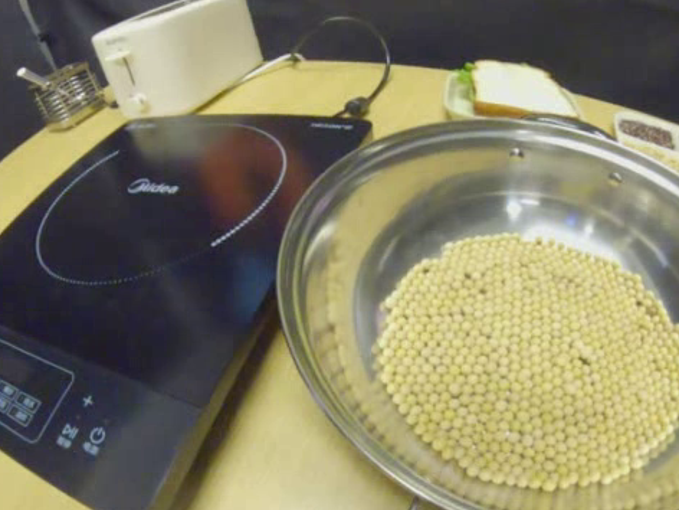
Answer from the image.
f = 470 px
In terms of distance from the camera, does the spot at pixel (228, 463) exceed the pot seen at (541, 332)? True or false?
False
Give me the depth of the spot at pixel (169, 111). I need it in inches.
I'd say 20.7 in.
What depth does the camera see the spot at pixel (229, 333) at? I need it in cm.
Roughly 22.2 cm.
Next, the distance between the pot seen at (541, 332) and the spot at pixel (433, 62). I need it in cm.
My estimate is 58.6 cm.
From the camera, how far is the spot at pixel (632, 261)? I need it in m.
0.283 m or so.
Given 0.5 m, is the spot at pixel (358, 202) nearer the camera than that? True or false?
True
